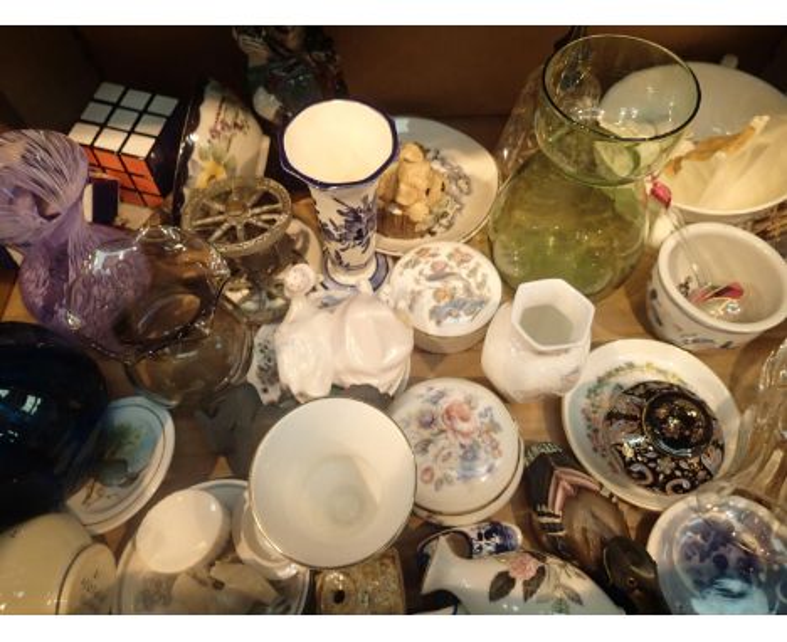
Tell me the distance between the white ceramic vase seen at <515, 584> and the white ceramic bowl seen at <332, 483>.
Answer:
about 4 inches
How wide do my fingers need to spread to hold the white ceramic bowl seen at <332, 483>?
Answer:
about 3 inches
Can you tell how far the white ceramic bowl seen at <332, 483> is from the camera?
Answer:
about 19 inches
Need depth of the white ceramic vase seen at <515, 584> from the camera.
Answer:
about 18 inches
